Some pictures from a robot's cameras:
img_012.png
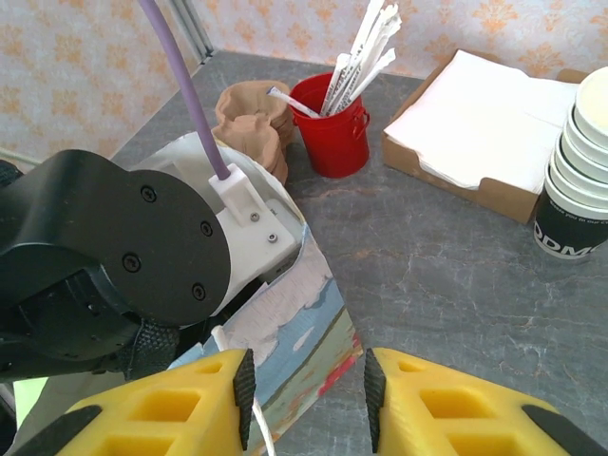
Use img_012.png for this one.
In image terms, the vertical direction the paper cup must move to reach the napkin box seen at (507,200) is down.
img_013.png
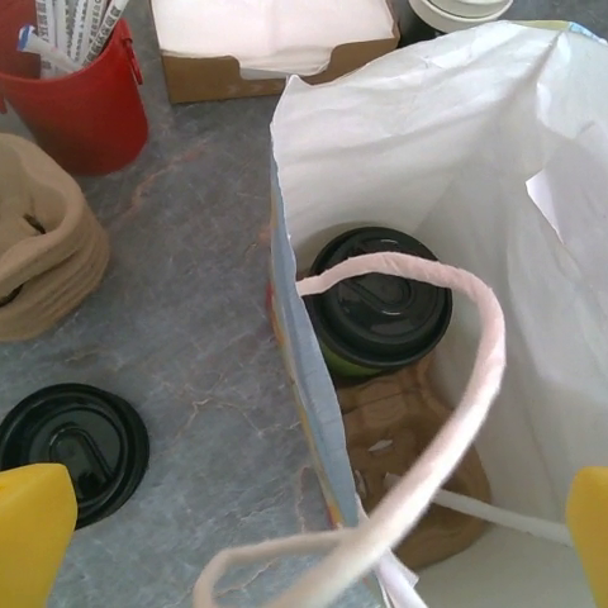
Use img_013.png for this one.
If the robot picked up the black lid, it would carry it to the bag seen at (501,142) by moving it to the right in the frame.
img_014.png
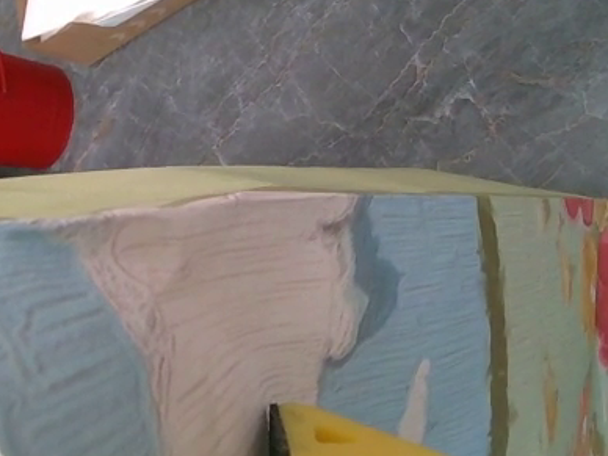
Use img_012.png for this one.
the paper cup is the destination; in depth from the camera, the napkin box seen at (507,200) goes closer
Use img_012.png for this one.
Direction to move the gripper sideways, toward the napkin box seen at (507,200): right.
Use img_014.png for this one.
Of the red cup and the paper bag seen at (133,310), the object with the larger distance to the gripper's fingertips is the red cup.
